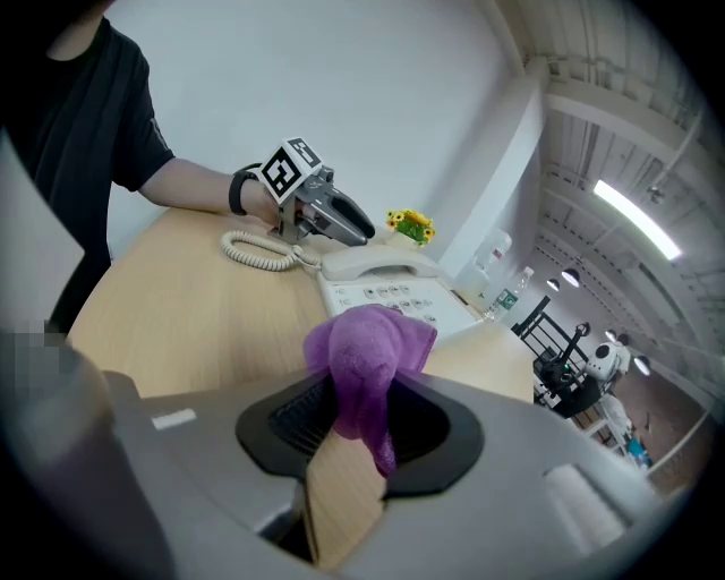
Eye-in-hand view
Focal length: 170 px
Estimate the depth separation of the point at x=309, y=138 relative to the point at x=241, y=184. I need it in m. 0.397 meters
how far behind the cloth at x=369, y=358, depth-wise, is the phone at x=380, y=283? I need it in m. 0.142 meters
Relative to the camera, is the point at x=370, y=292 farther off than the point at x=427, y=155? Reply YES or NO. NO
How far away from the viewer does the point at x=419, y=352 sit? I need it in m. 0.118 meters
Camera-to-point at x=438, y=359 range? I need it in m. 0.219 meters
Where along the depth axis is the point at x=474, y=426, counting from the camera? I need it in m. 0.041 meters
